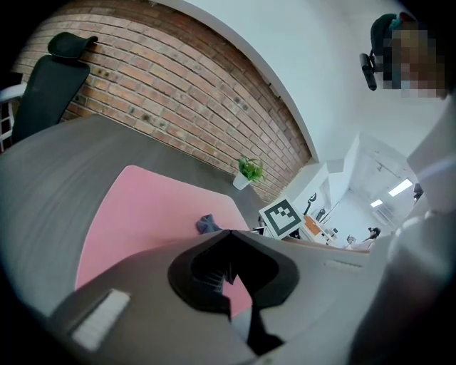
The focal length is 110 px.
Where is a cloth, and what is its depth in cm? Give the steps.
Pixel: (207, 224)
Endpoints: (195, 227), (214, 222)
Span in the image = sqrt((214 - 195)^2 + (227 - 222)^2) = 20 px
Physical span: about 5.4 cm
Distance from the camera = focal length * physical span / span in the image = 110 * 5.4 / 20 = 29.7 cm
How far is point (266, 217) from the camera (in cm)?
18.5
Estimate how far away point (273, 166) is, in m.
1.00
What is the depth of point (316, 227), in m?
0.99
